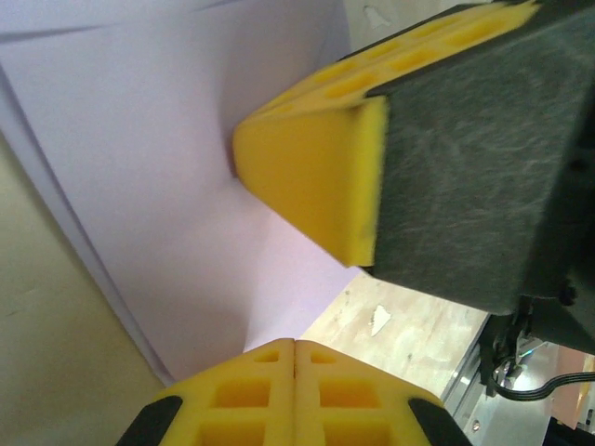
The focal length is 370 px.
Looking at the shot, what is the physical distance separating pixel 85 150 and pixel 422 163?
6.0 cm

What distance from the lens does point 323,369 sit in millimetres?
74

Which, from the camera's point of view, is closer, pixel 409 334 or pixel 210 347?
pixel 210 347

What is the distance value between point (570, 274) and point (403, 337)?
107 millimetres

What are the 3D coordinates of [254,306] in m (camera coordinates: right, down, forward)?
(-0.010, 0.022, 0.102)

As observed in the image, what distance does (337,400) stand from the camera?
73mm

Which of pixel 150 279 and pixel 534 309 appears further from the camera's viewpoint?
pixel 534 309

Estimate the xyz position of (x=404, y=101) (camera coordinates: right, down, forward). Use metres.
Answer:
(0.017, -0.019, 0.056)

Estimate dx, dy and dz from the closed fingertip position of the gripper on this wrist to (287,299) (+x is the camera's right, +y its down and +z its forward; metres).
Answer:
(-0.002, -0.012, 0.018)

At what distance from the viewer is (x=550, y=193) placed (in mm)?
62

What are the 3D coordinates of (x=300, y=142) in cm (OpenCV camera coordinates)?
(0.2, -1.6, 6.9)

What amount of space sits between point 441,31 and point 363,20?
49 millimetres

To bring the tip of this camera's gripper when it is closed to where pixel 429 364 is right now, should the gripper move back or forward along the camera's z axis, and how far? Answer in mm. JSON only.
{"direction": "forward", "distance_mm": 115}

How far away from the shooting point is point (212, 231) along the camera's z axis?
0.089 meters

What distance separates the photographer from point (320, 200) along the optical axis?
7.1 cm

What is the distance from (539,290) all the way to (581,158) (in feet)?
0.095

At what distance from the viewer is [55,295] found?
6.6 centimetres

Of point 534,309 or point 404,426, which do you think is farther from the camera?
point 534,309

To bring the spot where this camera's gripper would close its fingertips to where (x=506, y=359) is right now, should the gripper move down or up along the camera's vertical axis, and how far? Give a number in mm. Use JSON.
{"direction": "down", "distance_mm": 73}

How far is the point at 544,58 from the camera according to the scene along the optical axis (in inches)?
2.04

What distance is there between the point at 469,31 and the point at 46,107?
7.7cm

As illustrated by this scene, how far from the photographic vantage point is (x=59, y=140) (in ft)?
0.206

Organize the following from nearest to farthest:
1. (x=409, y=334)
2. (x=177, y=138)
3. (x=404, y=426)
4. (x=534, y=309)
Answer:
(x=404, y=426)
(x=177, y=138)
(x=409, y=334)
(x=534, y=309)

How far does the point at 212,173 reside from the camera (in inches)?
3.39

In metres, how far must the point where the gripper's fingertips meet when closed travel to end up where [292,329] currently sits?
0.022

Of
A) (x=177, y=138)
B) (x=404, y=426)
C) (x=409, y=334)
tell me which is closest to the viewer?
(x=404, y=426)

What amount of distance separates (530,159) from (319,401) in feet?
0.177
